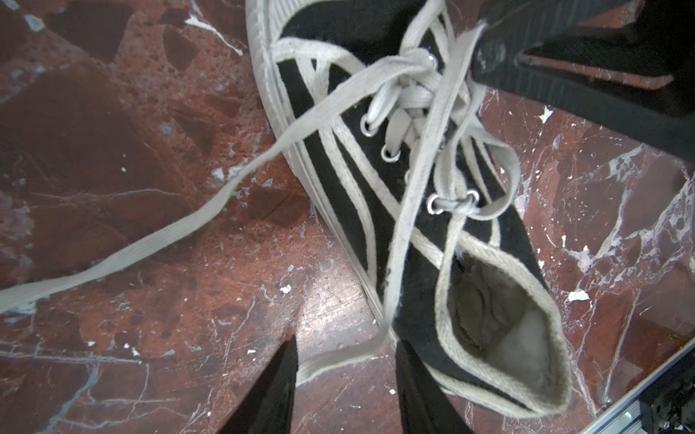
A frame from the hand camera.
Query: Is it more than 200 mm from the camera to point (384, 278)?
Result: nope
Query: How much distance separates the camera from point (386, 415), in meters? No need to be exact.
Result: 0.19 m
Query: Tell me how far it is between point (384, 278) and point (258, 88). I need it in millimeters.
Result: 103 mm
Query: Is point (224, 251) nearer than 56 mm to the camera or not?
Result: nope
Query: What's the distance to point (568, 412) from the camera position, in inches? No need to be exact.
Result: 10 in
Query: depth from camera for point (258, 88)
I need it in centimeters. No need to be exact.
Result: 12 cm
